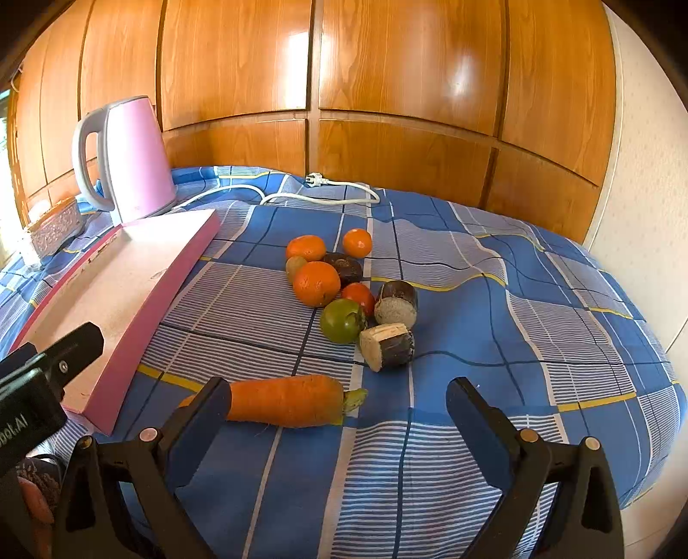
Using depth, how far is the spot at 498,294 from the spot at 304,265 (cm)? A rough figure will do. 20
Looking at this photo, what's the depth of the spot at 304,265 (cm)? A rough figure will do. 23
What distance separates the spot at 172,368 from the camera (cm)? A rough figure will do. 16
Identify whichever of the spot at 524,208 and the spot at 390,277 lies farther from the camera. spot at 524,208
